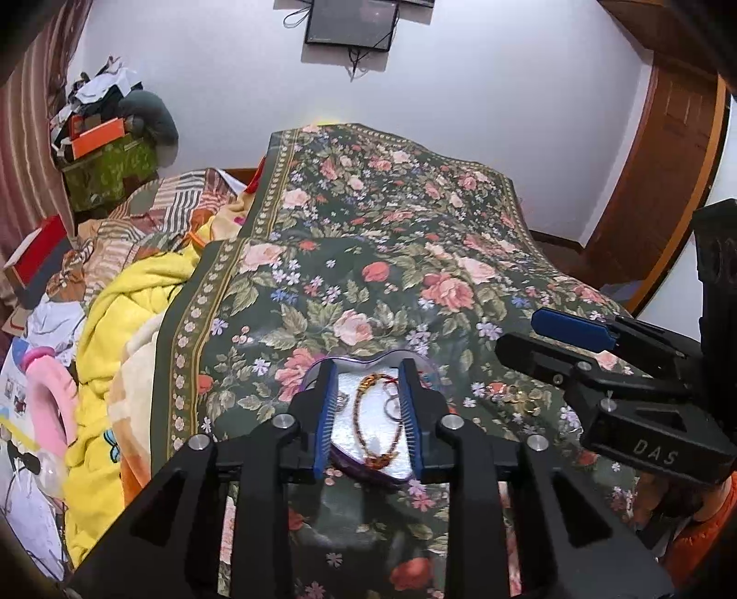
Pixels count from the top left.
Does the point at (564, 255) or the point at (431, 531) sit farther from the camera? point at (564, 255)
Depth of the point at (471, 121) from the viewer in meters? Number only. 1.3
From the camera, how far is the point at (414, 193) in meters? Number only. 0.6
How far do you reckon the point at (171, 172) is from the point at (414, 193) in meters? Number only. 1.5
I want to know how far the point at (465, 89) is from the camera. (in meters) Number only. 1.1
Nearer to camera: the point at (586, 207), or the point at (171, 172)? point at (171, 172)
In three-dimensional space, how far apart are the point at (586, 207) and the point at (431, 531) in meters? Number only. 2.4
